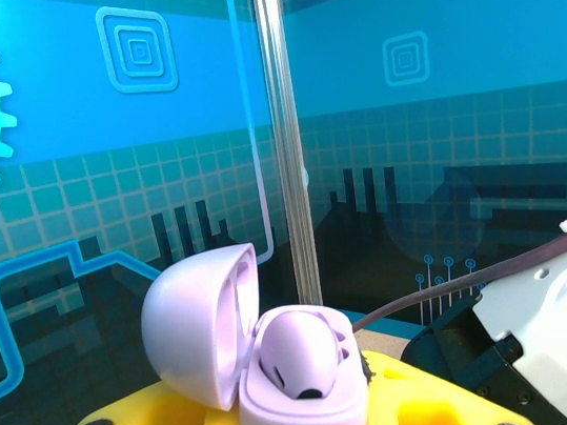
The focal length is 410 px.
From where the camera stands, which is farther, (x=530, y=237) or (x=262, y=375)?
(x=530, y=237)

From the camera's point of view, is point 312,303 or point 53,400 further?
point 312,303

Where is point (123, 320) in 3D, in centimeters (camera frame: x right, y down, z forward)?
(-23.5, 15.9, 60.2)

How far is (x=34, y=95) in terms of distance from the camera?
1.686ft

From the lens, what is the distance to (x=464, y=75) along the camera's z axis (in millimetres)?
612

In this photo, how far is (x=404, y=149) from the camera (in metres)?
0.702

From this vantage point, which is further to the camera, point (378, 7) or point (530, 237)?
point (378, 7)

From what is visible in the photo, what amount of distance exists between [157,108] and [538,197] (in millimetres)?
587

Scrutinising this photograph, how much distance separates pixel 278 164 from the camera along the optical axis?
0.846 m

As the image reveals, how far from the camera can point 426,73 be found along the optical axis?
64.7 centimetres

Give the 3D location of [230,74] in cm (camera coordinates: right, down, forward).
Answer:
(-9.4, -24.9, 74.9)

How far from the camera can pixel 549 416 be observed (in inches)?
6.33

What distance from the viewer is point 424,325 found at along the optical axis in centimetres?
76.4

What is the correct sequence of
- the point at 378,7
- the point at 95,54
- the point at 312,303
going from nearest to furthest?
the point at 95,54 < the point at 378,7 < the point at 312,303

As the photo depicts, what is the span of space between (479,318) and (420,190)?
532 mm

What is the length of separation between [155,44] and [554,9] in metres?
0.558

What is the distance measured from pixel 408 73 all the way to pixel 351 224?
299 mm

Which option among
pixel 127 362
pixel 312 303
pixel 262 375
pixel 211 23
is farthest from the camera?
pixel 312 303

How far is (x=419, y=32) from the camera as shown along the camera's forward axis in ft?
2.094

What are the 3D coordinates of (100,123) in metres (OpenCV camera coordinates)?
(-0.252, -0.122, 0.575)

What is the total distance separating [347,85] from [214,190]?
0.996ft

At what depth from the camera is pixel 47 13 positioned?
0.526m

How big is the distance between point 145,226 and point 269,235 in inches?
10.90
